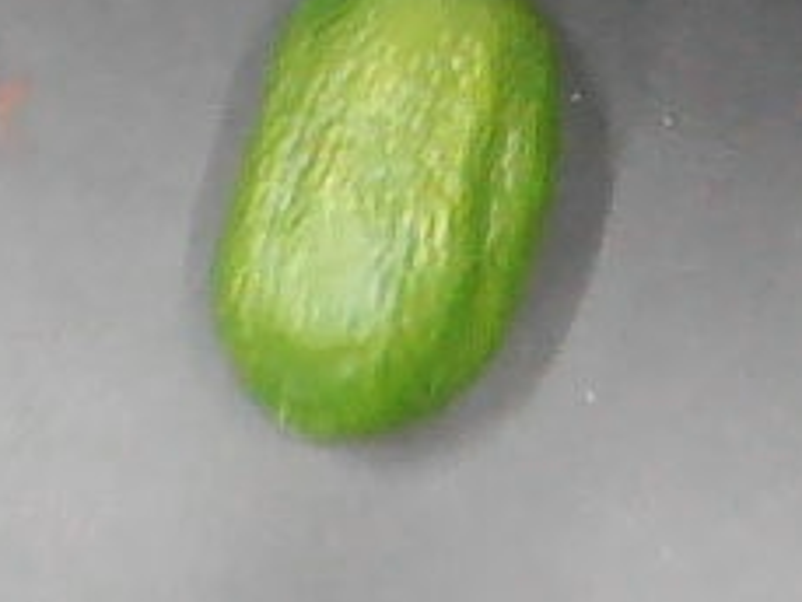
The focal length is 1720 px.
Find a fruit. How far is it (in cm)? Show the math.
Pixel: (386, 211)
Edge pixels: (252, 140), (545, 221)
Apparent size = √((545 − 252)² + (221 − 140)²) = 304 px
Real size ≈ 4.5 cm
Distance = focal length × real size ÷ apparent size = 1720 × 4.5 ÷ 304 = 25.5 cm
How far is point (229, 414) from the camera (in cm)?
28.5
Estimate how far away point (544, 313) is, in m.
0.280
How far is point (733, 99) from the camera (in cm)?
27.9
